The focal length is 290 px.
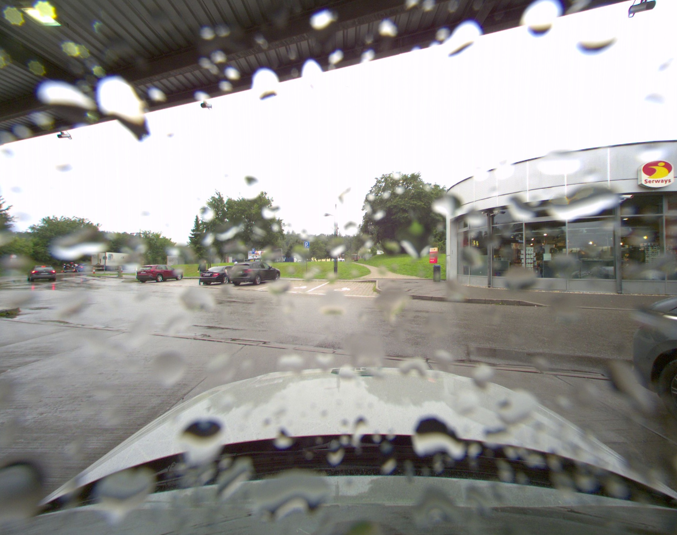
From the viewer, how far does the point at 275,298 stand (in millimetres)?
12332

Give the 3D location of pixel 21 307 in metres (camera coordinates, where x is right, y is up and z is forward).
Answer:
(-10.27, -1.28, 9.99)

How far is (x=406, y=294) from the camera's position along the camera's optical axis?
37.4 feet

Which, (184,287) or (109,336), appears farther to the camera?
(184,287)

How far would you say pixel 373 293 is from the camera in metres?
13.3

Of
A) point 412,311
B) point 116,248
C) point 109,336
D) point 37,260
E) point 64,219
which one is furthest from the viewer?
point 116,248

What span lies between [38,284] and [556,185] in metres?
45.1

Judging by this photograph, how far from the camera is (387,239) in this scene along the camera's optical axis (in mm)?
45401

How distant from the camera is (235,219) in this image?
168ft

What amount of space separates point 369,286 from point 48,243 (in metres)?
67.8

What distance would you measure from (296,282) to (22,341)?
15.5 metres

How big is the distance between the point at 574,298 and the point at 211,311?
11975 mm

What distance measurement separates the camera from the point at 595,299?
31.1ft

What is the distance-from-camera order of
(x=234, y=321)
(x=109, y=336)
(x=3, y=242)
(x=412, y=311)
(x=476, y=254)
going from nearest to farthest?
(x=109, y=336) → (x=234, y=321) → (x=412, y=311) → (x=476, y=254) → (x=3, y=242)

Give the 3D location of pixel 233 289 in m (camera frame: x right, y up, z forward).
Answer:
(-6.42, -1.29, 18.21)

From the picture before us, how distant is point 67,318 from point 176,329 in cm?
439

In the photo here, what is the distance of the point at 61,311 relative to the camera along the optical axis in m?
10.0

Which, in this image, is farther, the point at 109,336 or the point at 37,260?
the point at 37,260

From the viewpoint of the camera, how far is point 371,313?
8223mm

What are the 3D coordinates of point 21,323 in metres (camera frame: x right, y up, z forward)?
(-8.08, -1.40, 7.88)

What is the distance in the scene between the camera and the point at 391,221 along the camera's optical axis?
44758 mm

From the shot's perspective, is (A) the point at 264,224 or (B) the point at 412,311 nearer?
(B) the point at 412,311

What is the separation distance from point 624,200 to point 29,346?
56.2ft
